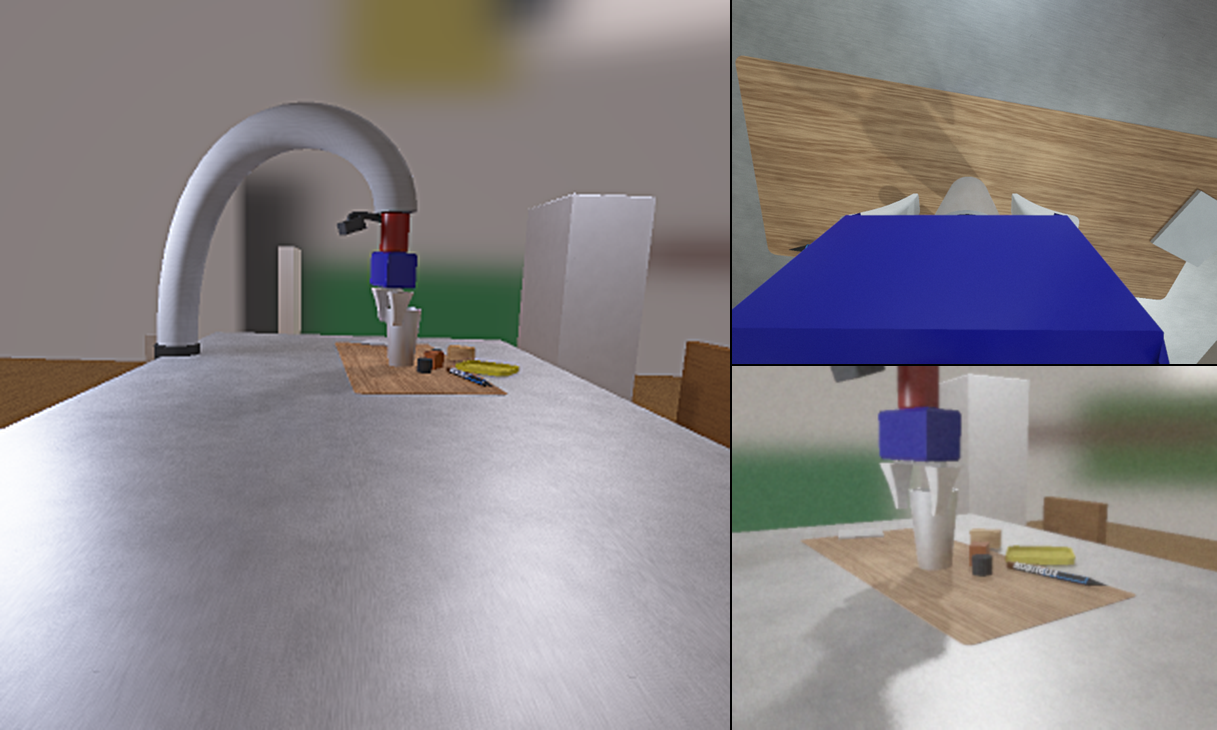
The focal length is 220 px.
Any idea how far the tile at 1191,230 is from pixel 934,135? Round it. Answer in a sentence.
distance from the tile at 1191,230 to pixel 934,135 is roughly 0.35 metres

Work out how far the tile at 1191,230 is from the camera's viewpoint. Round it. Answer in a sentence.
Seen from the camera, the tile at 1191,230 lies at a depth of 0.28 metres.

what's the gap in depth from pixel 1077,105 to pixel 768,213
Round it. Answer in a sentence.
How much farther pixel 768,213 is than pixel 1077,105 from the camera: 0.04 metres.

In this picture, how far from the camera is pixel 1197,22? Round it. Answer in a sentence.
Measured from the camera, pixel 1197,22 is 0.21 metres away.

Need the camera-distance difference: pixel 1148,301 minus pixel 857,150. Round it. Answer in a sentence.
Taking pixel 857,150 as the reference, pixel 1148,301 is farther away by 0.08 metres.

pixel 934,135 further than 0.3 metres from cam
Return a boolean.
false

What's the range from the camera to pixel 1212,156? Round it. Answer in a sentence.
Looking through the camera, pixel 1212,156 is about 0.25 metres away.

